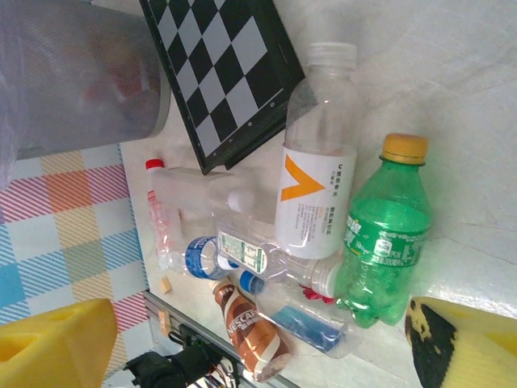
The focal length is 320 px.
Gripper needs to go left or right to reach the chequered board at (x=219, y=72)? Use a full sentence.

Relative to my fingers, the chequered board at (x=219, y=72) is on my left.

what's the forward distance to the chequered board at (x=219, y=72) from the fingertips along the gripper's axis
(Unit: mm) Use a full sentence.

The approach-axis offset between the TCP and the chequered board at (x=219, y=72) is 316 millimetres.

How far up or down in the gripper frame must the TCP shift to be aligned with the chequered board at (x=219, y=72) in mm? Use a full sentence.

In the gripper's frame, the chequered board at (x=219, y=72)'s up/down displacement from the approach line is 38 millimetres up.

